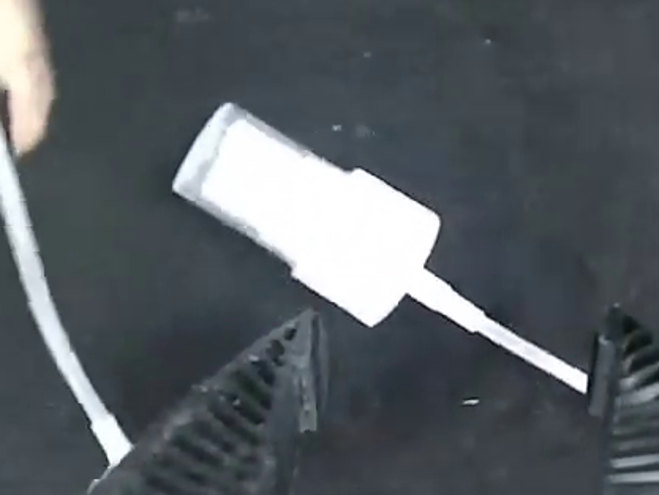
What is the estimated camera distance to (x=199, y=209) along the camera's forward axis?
0.139m

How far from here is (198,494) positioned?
93 millimetres

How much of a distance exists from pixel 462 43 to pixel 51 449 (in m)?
0.120

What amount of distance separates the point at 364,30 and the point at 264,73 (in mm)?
19

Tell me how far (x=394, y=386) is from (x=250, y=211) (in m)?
0.049

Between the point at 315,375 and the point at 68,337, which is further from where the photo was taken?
the point at 68,337

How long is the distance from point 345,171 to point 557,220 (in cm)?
4.3

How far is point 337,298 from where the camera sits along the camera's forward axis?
0.145 metres

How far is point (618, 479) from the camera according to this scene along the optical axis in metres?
0.088

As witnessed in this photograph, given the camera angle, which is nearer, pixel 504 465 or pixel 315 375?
pixel 315 375

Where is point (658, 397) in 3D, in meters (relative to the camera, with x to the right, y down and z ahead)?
(0.047, 0.022, 0.100)

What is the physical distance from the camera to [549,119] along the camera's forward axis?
0.429ft

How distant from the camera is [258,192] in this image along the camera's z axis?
137 millimetres

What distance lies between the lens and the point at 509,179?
0.135 meters

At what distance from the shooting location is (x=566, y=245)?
0.140 metres

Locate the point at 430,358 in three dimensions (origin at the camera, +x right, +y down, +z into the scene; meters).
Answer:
(0.021, 0.023, 0.150)

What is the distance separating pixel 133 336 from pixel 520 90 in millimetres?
90

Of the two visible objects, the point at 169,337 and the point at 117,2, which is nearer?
the point at 117,2

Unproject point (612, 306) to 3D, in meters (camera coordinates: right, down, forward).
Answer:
(0.058, 0.012, 0.145)

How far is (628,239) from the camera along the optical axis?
139 mm

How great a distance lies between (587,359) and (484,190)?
0.045 metres
